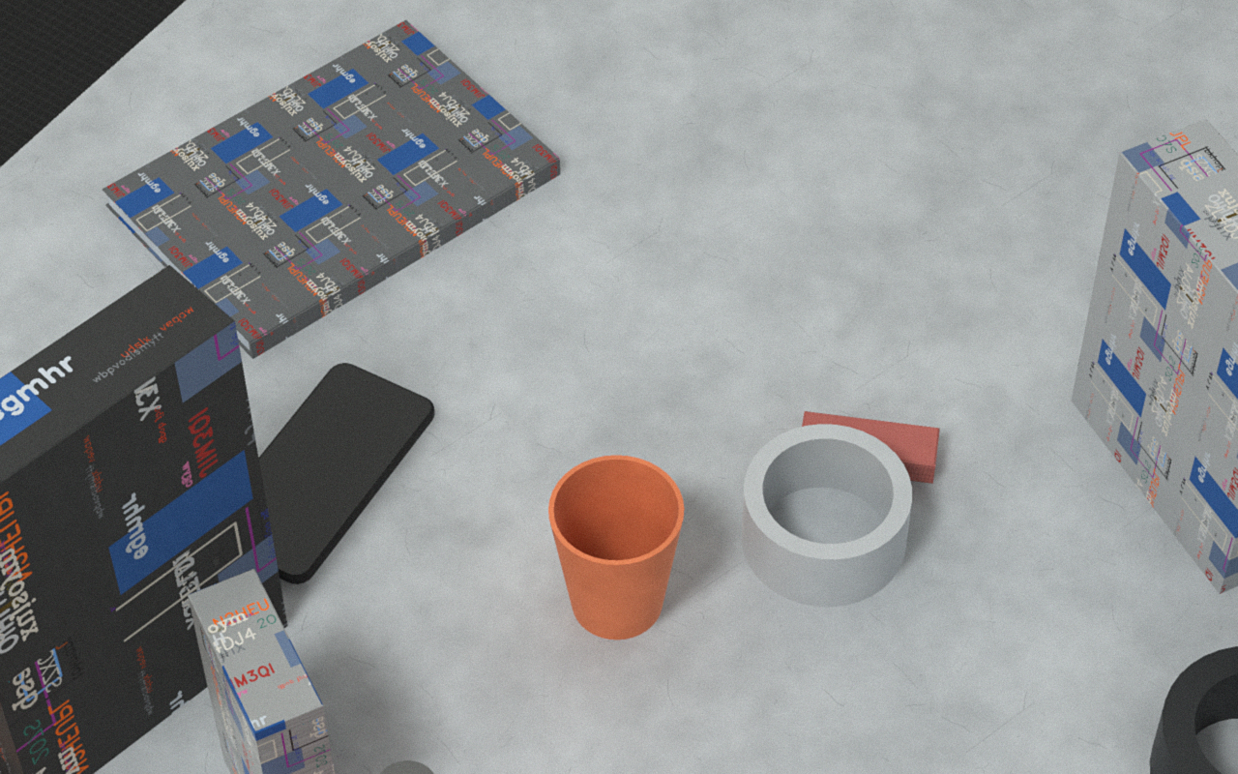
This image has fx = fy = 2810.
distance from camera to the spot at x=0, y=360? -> 5.8 ft
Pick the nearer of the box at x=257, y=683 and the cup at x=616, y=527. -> The box
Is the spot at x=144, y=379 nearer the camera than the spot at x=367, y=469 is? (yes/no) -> Yes
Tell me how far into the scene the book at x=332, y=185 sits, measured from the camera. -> 6.0 ft
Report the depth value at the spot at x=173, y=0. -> 10.0 ft
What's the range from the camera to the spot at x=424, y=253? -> 5.9 ft
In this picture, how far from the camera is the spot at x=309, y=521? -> 5.5 ft
